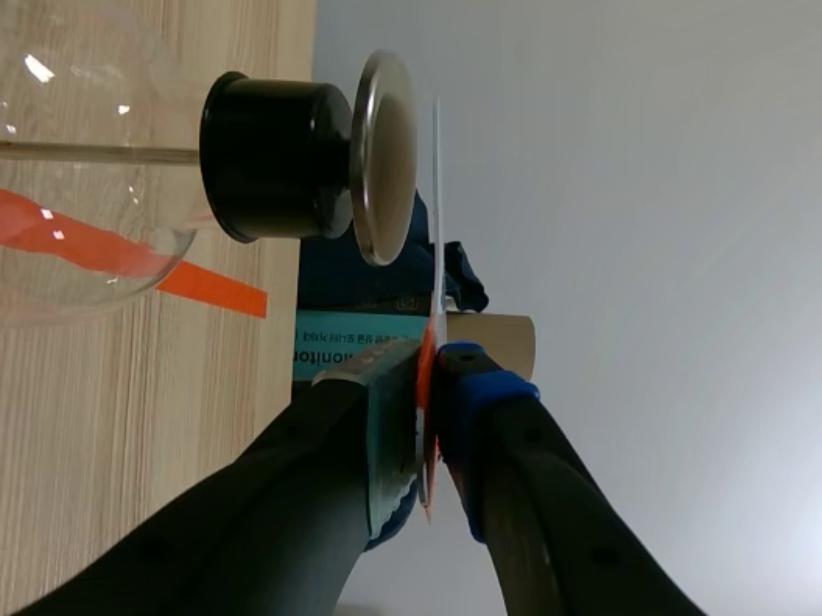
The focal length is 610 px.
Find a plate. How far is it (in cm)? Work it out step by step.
Pixel: (383, 156)
Endpoints: (383, 50), (383, 265)
Size in pixels = 265 - 50 = 215 px
Real size ≈ 4.7 cm
Depth = focal length × real size / size in pixels = 610 × 4.7 / 215 = 13.3 cm
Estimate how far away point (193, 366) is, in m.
0.350
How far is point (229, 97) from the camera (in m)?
0.134
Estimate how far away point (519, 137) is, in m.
0.933
